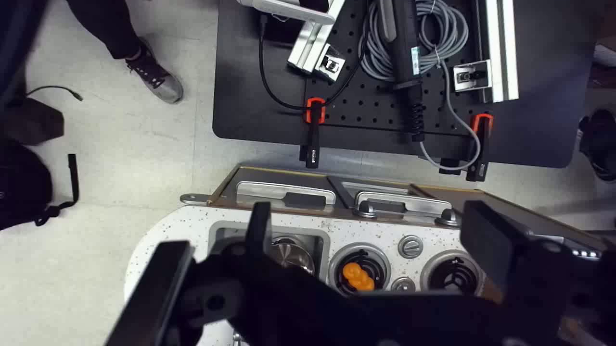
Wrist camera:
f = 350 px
**Judge whether point (353, 274) lies more than 30 cm away from the camera.**
Yep

**Give the depth of point (349, 193) relative to the camera. Answer in centimeters.**
Maybe 99.2 cm.

**What's the additional depth of point (207, 128) compared with point (253, 284), in centimeters?**
Roughly 117.5 cm.

**Seen from the camera, which is farther off, point (111, 52) or point (219, 192)?**
The farther one is point (111, 52).

